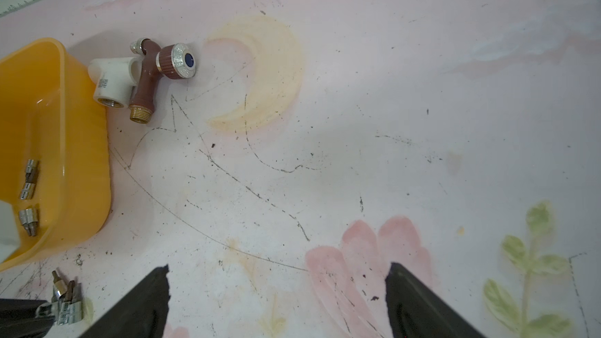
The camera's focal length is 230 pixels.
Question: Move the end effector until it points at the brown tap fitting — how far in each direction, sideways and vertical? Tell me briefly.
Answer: Slide 12.1 cm left and 4.9 cm up.

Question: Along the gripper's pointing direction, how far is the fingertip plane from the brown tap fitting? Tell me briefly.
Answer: The brown tap fitting is 21.4 cm ahead.

